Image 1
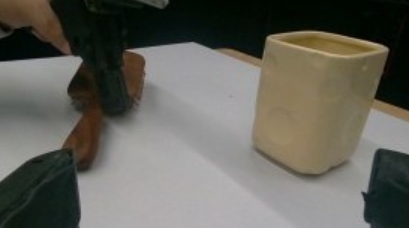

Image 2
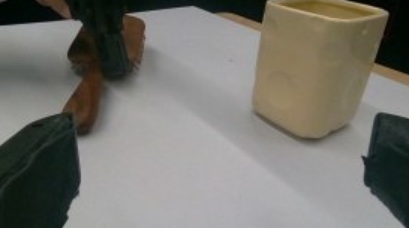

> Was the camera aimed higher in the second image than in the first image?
No.
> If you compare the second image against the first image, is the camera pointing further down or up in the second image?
Down.
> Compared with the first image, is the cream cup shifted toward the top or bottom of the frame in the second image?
Top.
